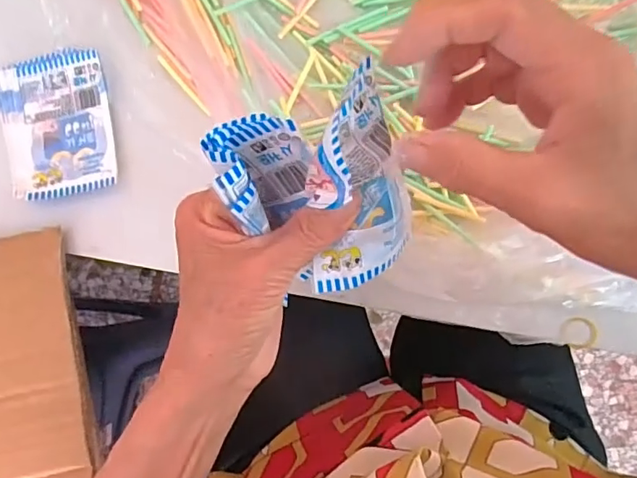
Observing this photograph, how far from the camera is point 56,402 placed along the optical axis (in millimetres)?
356

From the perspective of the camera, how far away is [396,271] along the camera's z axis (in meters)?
0.333

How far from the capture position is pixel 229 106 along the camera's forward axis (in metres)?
0.378

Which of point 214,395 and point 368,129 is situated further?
point 214,395

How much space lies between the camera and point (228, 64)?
384 millimetres

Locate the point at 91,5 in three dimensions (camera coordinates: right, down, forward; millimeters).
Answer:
(-167, -172, 387)

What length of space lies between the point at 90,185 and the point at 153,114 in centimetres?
6.9

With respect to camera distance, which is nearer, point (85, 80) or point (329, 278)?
point (329, 278)

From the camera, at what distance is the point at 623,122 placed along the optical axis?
17.0cm

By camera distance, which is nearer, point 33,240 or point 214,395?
point 214,395

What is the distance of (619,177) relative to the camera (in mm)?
177

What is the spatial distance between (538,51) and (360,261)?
11.7 cm

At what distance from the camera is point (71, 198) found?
14.86 inches

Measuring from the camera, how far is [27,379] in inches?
14.08

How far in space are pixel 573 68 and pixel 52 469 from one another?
0.377 m

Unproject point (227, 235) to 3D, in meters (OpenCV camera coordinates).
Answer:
(-0.041, -0.002, 0.240)

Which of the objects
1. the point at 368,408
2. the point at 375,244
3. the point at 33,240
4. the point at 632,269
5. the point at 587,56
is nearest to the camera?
the point at 587,56

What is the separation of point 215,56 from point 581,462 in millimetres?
435

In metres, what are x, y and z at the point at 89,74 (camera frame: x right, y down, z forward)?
(-0.169, -0.121, 0.387)

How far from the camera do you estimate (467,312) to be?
350 mm

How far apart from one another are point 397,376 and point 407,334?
0.045 metres

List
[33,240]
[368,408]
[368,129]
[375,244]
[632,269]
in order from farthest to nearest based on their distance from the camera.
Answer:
[368,408], [33,240], [375,244], [368,129], [632,269]

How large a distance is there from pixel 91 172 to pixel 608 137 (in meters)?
0.331
